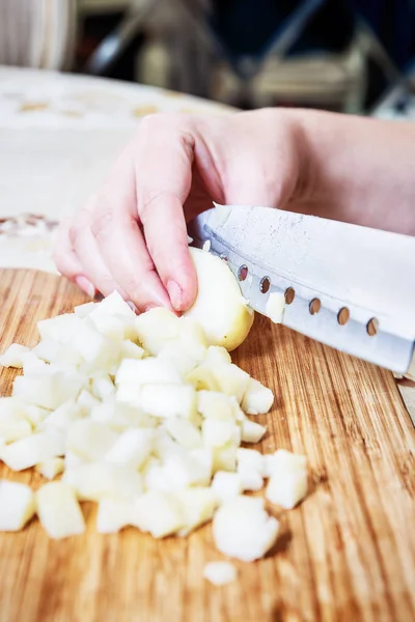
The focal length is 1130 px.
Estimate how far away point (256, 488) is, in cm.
48.3
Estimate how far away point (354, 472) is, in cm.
49.2
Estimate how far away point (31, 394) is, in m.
0.507
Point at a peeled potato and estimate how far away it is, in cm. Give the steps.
Position in the image: (219, 302)
Endpoints: (199, 249), (233, 348)
Apparent size = √((233 - 199)² + (348 - 249)²) = 105 px
Actual size ≈ 5.2 cm
Depth = focal length × actual size / apparent size = 1130 × 5.2 / 105 = 56.0 cm
